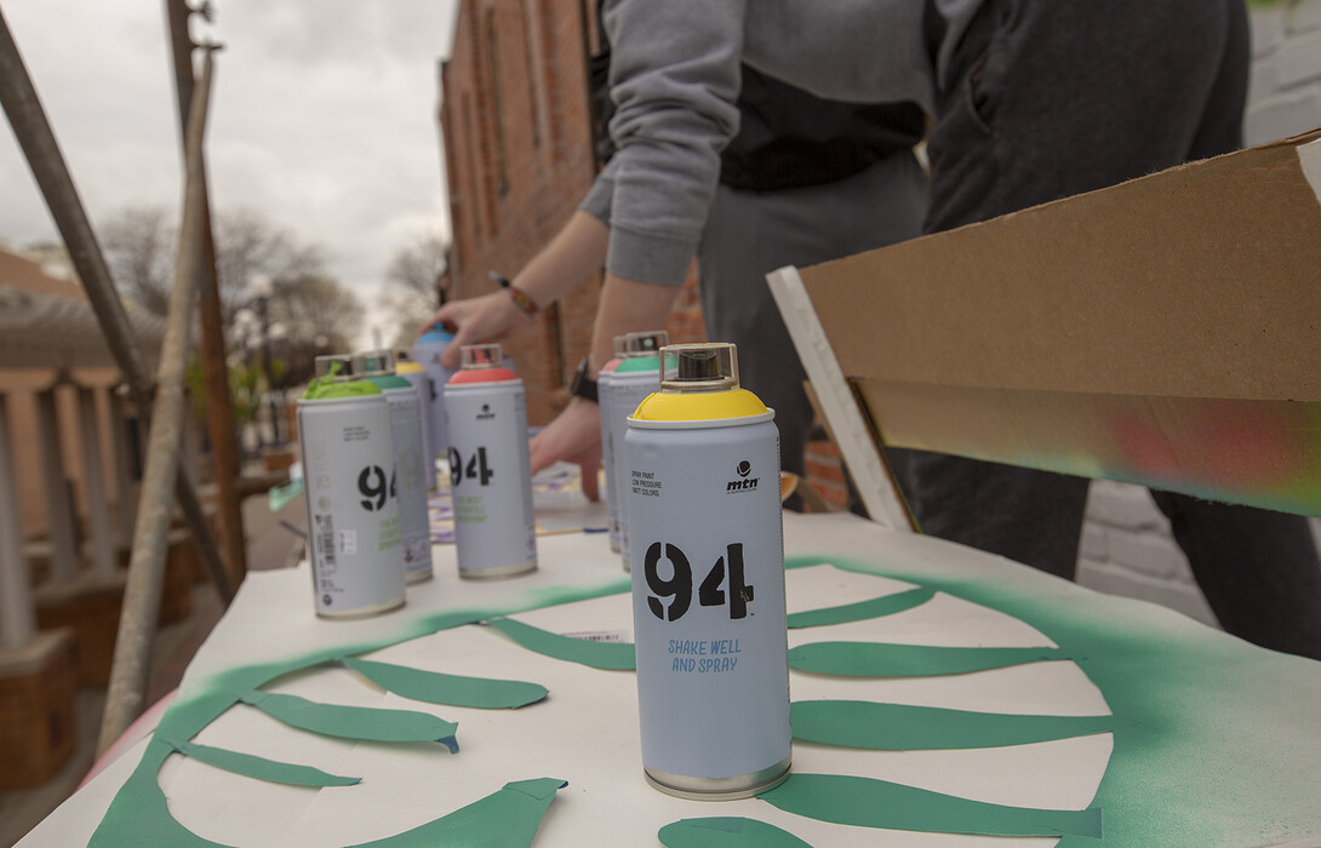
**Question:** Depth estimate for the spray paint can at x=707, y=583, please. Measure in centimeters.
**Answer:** 53.6 cm

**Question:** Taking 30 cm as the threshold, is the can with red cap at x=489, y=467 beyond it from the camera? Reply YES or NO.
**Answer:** YES

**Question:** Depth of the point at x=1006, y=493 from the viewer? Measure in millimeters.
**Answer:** 913 mm

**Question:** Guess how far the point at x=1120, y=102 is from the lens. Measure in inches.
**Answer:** 33.7 in

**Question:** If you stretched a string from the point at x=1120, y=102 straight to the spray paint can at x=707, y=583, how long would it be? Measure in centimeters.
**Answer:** 55.3 cm

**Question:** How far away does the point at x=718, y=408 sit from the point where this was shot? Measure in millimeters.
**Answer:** 535 mm

